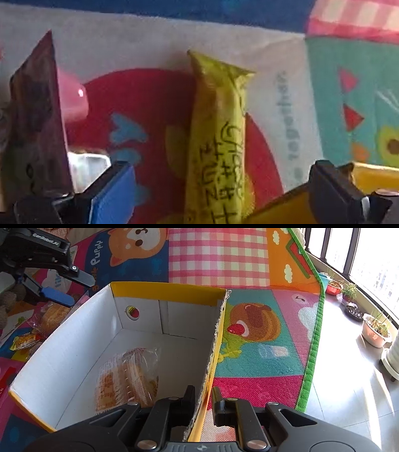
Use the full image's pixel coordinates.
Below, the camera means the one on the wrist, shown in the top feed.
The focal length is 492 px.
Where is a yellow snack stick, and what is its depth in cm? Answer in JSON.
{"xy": [216, 170], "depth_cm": 21.1}
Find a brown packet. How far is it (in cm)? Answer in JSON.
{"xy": [39, 124], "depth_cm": 17.0}
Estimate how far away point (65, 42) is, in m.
0.220
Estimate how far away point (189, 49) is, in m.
0.250
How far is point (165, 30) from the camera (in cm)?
24.7
